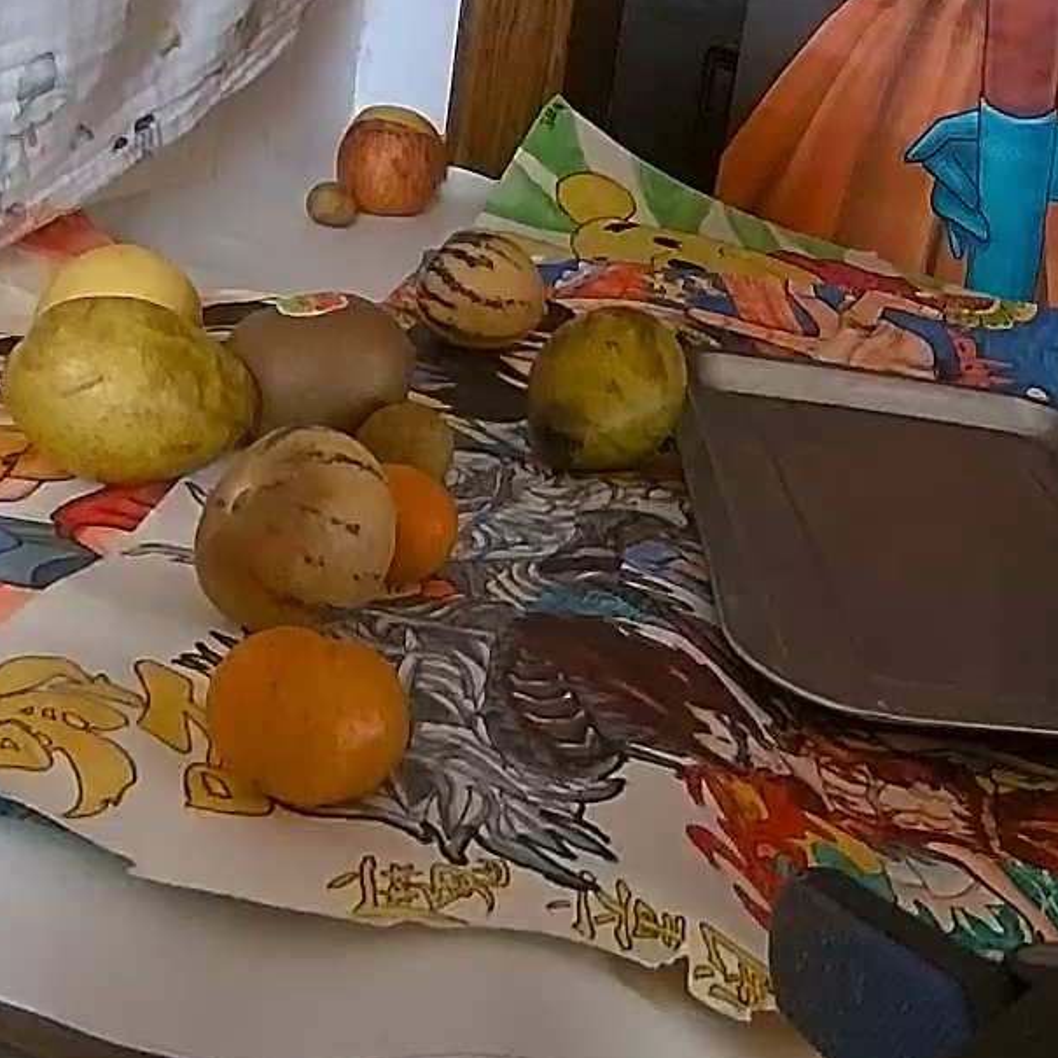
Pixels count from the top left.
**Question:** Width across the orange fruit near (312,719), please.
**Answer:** approx. 0.037 m

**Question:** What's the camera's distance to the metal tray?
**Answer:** approx. 0.403 m

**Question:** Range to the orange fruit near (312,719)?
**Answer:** approx. 0.231 m

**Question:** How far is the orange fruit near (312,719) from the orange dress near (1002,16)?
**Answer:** approx. 1.004 m

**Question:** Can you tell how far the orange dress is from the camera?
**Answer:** approx. 0.919 m

